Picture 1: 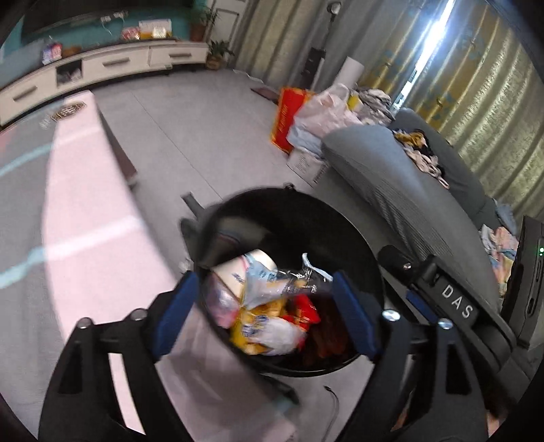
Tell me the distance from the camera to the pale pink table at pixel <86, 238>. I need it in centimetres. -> 14.2 centimetres
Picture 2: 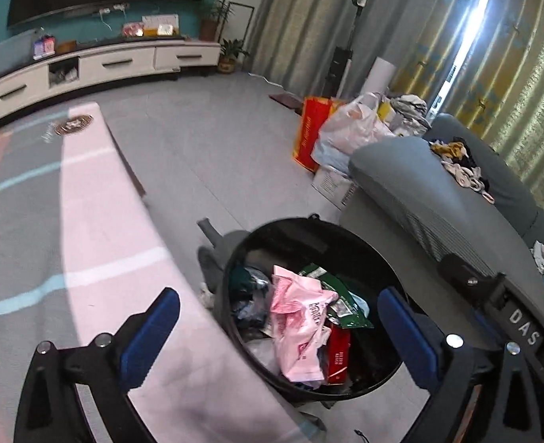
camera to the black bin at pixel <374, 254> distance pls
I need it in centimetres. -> 30.5 centimetres
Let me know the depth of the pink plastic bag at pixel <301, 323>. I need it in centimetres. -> 20.8 centimetres
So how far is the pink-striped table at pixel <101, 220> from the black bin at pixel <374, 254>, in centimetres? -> 33.9 centimetres
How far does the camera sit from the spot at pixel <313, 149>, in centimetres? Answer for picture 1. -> 90.9 centimetres
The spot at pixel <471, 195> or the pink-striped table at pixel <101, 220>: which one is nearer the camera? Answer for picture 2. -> The pink-striped table at pixel <101, 220>
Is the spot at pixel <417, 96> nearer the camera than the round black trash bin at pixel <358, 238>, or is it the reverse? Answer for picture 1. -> The round black trash bin at pixel <358, 238>
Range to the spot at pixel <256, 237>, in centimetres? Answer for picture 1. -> 30.3 centimetres
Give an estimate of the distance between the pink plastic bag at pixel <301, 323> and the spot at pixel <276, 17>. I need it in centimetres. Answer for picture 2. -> 269.4 centimetres
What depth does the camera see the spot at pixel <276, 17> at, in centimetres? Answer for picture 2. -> 182.2 centimetres
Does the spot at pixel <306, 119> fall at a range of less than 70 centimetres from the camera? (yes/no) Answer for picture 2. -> No
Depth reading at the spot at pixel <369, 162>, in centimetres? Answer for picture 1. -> 53.4 centimetres
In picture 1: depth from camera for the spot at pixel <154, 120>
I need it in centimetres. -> 98.1 centimetres
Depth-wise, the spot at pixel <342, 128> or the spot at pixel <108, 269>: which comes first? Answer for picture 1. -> The spot at pixel <108, 269>
